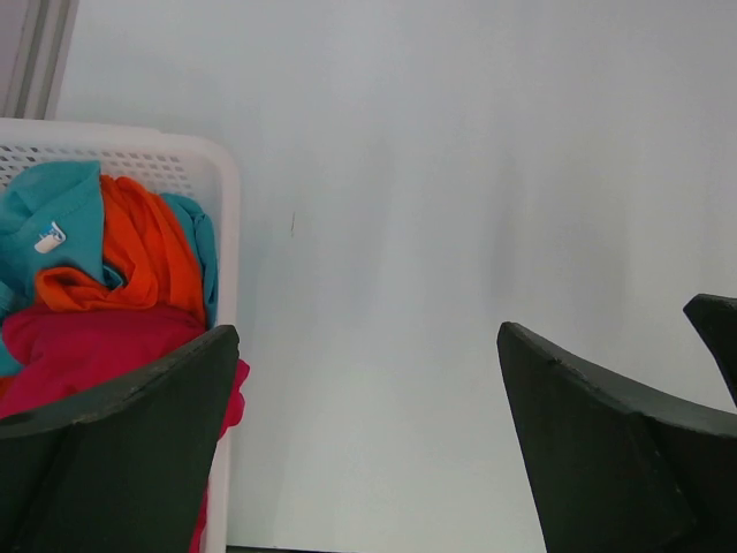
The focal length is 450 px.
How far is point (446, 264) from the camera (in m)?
0.472
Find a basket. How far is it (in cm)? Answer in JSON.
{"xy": [188, 166], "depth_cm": 35.1}
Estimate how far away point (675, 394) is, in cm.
49.5
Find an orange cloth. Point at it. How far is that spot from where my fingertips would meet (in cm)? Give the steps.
Where the fingertips would meet: at (366, 333), depth: about 14.9 cm
Orange cloth: at (144, 241), depth: about 35.9 cm
Ahead = object depth - fingertip depth = 35.9 - 14.9 = 21.0 cm
Right of the fingertips: about -18.1 cm
Down from the fingertips: about -4.9 cm
Straight-line distance = sqrt(ahead^2 + right^2 + down^2) = sqrt(21.0^2 + (-18.1)^2 + (-4.9)^2) = 28.2 cm
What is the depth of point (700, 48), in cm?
54.2
